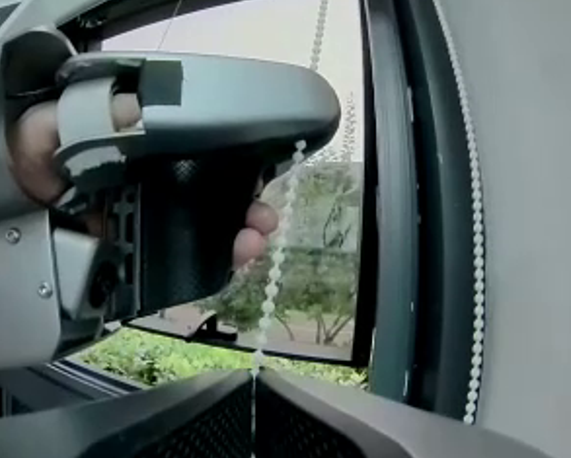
**Question:** Estimate, in the real 3D scene, the distance from pixel (455, 227) to pixel (221, 75). A rough figure will do.
**Answer:** approximately 207 mm

**Question:** Does pixel (418, 447) or pixel (291, 78) sit farther from the camera?
**Answer:** pixel (291, 78)

**Question:** how much farther is pixel (357, 305) compared to pixel (193, 421)
A rough figure will do.
**Answer:** approximately 492 mm

**Question:** Based on this photo, what's the distance between pixel (2, 227) and pixel (357, 305)? A rough figure will do.
**Answer:** approximately 543 mm

